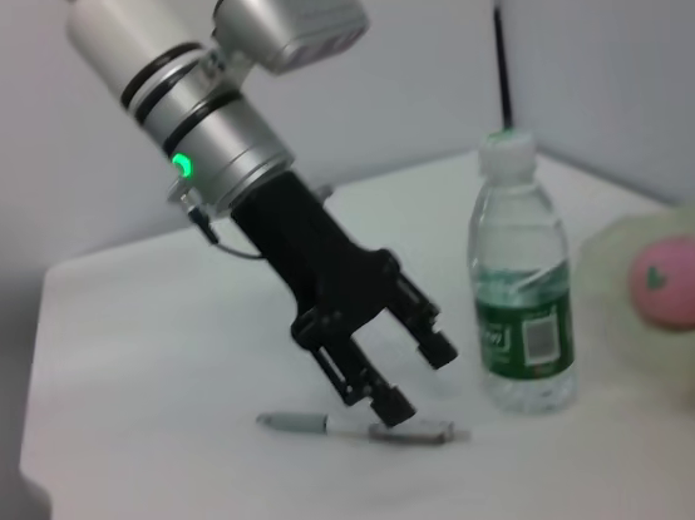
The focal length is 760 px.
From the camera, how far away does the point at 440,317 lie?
617mm

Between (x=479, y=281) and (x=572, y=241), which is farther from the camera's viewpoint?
(x=572, y=241)

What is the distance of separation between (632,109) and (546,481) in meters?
0.459

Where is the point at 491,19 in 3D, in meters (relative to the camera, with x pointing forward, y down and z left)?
(0.944, -0.297, -0.177)

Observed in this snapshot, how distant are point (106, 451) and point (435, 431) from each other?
0.756 ft

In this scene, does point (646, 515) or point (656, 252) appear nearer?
point (646, 515)

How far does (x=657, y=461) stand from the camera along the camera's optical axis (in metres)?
0.428

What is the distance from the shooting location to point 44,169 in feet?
2.832

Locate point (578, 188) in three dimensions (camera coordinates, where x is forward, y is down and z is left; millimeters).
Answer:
(815, -77, -248)

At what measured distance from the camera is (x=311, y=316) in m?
0.416

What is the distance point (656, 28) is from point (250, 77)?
446mm

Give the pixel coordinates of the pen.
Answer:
(366, 432)

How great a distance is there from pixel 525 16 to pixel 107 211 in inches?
21.39

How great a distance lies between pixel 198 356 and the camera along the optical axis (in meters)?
0.629

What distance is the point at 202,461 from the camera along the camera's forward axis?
501mm

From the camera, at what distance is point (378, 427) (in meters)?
0.496

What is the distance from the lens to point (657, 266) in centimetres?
52.6

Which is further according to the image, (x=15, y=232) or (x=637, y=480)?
(x=15, y=232)
